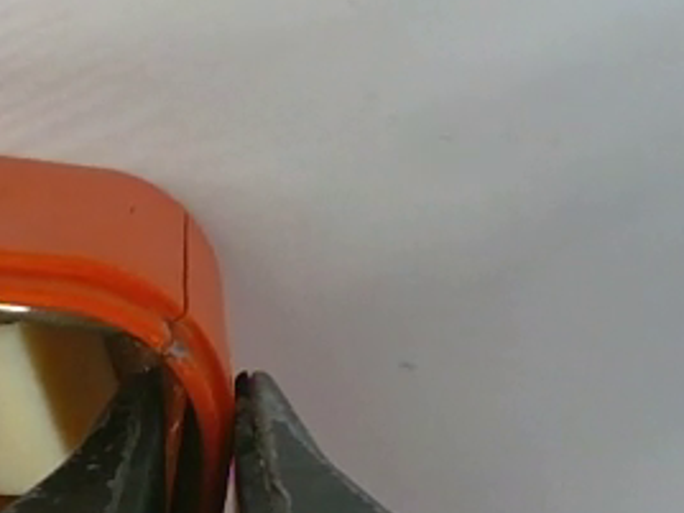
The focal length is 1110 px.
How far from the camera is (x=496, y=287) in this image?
0.608 feet

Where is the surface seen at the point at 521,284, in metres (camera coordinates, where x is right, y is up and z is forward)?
(0.029, -0.005, 0.186)

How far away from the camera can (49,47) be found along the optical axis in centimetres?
16.5

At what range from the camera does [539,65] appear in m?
0.176

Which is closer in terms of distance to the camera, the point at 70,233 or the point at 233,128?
the point at 70,233

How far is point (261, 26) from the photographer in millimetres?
169

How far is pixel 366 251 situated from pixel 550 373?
1.52 inches

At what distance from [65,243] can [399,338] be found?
75mm

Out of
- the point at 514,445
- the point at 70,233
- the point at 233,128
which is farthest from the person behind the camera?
the point at 514,445

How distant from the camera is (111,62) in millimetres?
167

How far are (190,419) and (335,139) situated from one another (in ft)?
0.211

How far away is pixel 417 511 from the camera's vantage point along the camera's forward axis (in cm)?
19.5

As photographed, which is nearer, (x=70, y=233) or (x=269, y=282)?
(x=70, y=233)

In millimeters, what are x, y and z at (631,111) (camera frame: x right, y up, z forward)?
(45, 23, 180)

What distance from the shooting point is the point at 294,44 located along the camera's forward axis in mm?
170

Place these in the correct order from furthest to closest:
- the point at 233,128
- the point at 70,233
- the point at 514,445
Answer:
1. the point at 514,445
2. the point at 233,128
3. the point at 70,233

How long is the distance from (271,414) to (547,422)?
8.4cm

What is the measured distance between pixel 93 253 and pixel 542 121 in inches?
3.31

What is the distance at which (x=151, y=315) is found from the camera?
12.2 centimetres

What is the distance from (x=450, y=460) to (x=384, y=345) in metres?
0.024

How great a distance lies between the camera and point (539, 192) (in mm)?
182

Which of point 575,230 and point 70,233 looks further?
point 575,230

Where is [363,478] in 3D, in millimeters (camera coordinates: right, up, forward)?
(3, -38, 192)
